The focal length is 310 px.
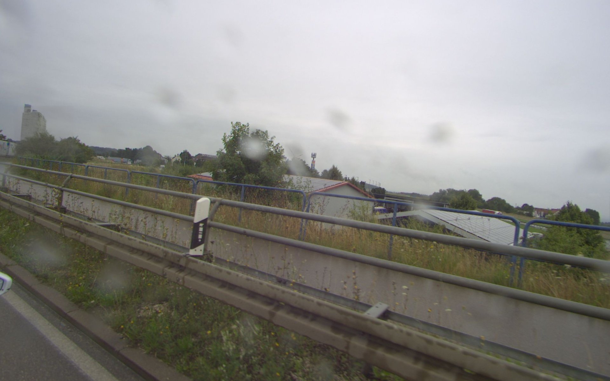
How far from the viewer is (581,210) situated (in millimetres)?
46508

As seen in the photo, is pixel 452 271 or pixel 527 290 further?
pixel 452 271

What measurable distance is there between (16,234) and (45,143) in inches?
1753

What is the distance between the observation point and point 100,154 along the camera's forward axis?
4300 cm

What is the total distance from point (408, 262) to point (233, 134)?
14265 mm

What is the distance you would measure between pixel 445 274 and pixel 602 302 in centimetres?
200

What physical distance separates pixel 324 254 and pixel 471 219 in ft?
10.0

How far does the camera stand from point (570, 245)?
9.80 meters

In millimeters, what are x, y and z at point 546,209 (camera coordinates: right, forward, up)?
(9209, 12017, -381)

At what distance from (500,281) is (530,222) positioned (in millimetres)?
1004

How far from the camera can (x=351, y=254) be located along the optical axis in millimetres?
6201

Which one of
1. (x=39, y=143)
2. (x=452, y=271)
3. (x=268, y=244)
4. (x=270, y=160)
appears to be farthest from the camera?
(x=39, y=143)

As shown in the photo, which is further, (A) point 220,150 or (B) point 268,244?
(A) point 220,150

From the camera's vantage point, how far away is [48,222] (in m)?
4.89

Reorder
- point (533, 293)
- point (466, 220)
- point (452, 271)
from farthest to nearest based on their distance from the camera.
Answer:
point (466, 220), point (452, 271), point (533, 293)

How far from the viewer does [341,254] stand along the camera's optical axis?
6314 millimetres

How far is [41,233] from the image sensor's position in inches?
211

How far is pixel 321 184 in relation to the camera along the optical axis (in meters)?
30.3

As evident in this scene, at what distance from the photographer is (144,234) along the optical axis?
521cm

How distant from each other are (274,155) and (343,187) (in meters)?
15.4

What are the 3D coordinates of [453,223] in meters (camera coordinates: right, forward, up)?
(9.42, 20.07, -1.51)

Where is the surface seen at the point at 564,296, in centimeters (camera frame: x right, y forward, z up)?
(383, 465, -139)
